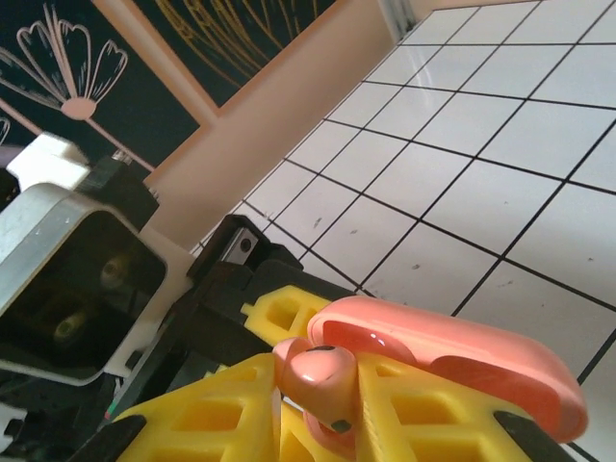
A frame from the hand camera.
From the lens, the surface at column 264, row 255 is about 6.7 in away.
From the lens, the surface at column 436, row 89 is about 21.6 in away.
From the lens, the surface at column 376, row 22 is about 29.1 in away.
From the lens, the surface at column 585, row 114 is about 15.4 in away.
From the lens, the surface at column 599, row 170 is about 13.7 in away.
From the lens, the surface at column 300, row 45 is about 26.6 in away.
